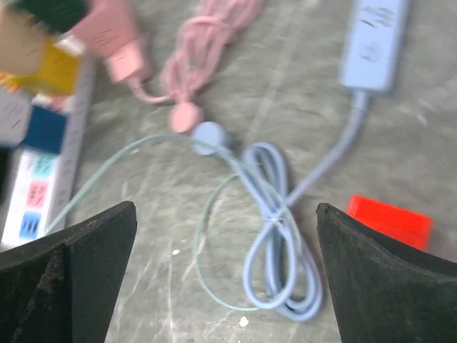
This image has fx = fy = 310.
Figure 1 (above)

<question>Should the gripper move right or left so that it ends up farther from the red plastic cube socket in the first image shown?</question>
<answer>left</answer>
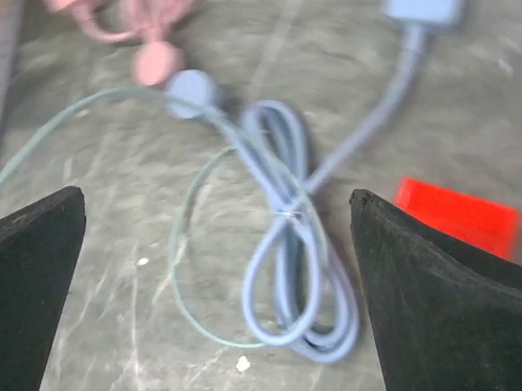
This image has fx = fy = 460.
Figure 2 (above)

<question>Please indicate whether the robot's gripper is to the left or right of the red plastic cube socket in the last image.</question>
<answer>left</answer>
